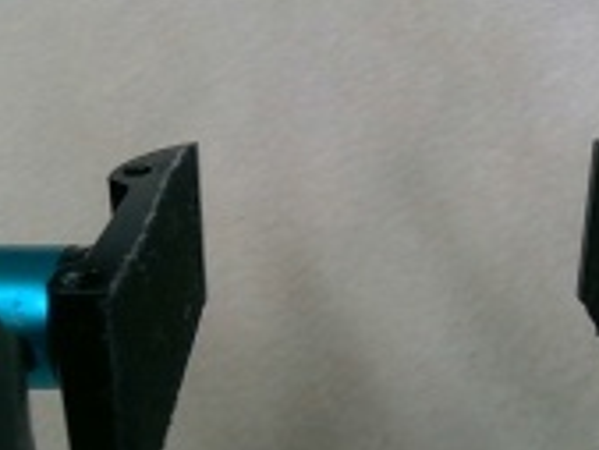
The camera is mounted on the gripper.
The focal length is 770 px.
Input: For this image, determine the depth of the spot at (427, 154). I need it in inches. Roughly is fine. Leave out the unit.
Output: 6
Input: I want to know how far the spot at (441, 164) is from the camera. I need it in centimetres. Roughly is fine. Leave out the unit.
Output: 15
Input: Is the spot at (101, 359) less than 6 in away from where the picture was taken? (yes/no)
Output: Yes.
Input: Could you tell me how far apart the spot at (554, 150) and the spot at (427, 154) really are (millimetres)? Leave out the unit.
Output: 25
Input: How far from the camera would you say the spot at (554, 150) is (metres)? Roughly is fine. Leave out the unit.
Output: 0.15
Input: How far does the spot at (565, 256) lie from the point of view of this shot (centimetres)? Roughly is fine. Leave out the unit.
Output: 14
